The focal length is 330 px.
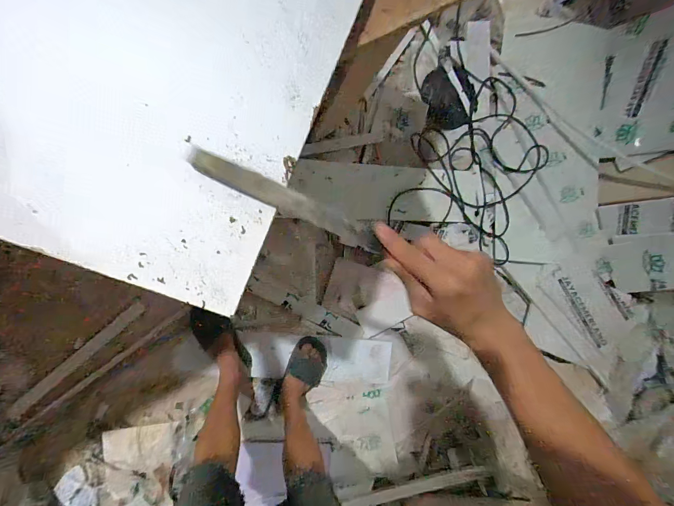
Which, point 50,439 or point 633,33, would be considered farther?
point 633,33

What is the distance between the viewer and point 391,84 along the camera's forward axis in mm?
1063

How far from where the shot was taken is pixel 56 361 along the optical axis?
39.36 inches

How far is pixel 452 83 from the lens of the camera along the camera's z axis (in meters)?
1.122

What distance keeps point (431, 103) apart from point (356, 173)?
345 millimetres

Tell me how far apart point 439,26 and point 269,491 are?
159.5cm

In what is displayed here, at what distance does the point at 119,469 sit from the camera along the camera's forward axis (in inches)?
40.68

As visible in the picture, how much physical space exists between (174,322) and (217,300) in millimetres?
906

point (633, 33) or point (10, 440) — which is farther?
point (633, 33)

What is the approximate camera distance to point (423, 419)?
1152mm

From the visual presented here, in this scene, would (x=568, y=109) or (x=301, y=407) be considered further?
(x=568, y=109)

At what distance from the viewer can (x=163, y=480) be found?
41.05 inches

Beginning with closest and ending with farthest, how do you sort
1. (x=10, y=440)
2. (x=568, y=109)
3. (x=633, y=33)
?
(x=10, y=440)
(x=633, y=33)
(x=568, y=109)

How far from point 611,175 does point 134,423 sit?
192.8 cm

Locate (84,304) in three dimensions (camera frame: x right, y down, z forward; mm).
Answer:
(-778, 159, 1012)

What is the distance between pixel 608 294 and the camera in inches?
46.00

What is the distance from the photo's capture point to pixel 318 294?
111.5 cm

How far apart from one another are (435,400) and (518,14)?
1388 millimetres

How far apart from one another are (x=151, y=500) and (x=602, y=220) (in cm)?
181.7

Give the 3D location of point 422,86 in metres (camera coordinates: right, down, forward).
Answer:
(0.286, -0.555, 1.097)

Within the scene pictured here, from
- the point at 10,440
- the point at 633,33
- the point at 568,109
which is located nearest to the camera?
the point at 10,440

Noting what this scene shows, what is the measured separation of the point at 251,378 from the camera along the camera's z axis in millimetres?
1095

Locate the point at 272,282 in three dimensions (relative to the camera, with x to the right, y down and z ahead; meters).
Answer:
(-0.219, 0.101, 1.110)
